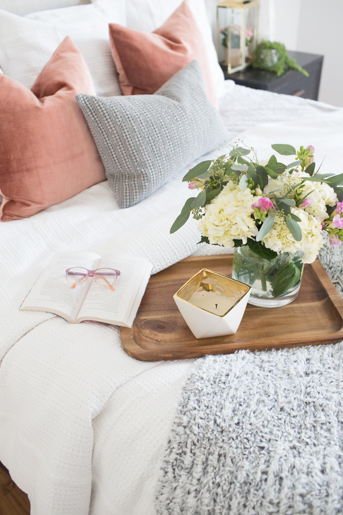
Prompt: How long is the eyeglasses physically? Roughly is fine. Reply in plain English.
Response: I'd put the eyeglasses at 12 cm.

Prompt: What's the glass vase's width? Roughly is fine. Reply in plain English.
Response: Probably around 15 cm.

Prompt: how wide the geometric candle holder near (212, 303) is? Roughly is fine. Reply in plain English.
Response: 14 cm, roughly.

